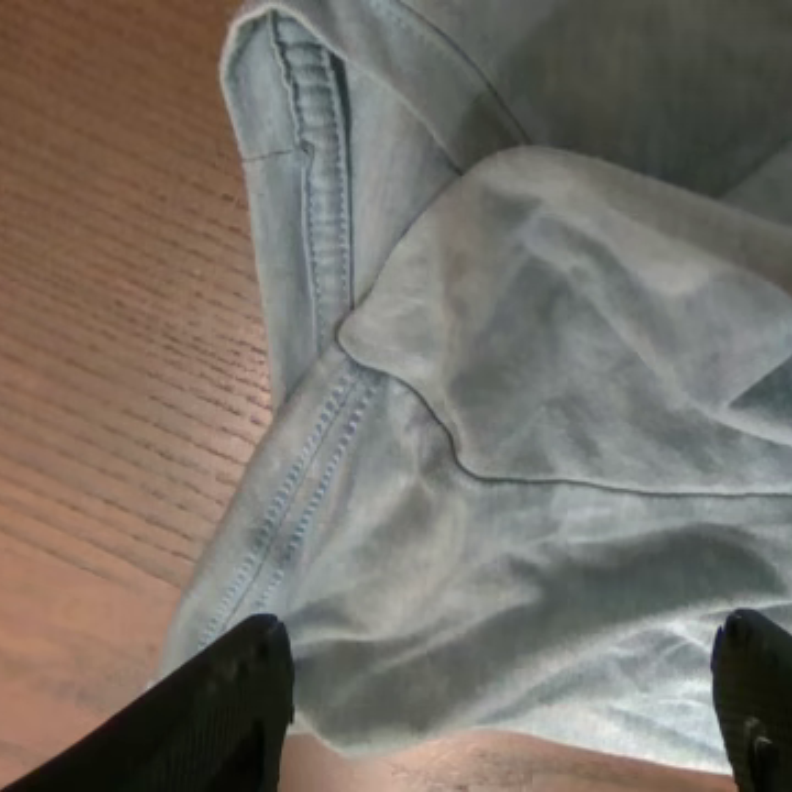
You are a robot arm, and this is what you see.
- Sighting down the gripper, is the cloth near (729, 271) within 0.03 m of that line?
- no
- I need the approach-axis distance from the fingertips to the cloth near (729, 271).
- about 6.4 cm
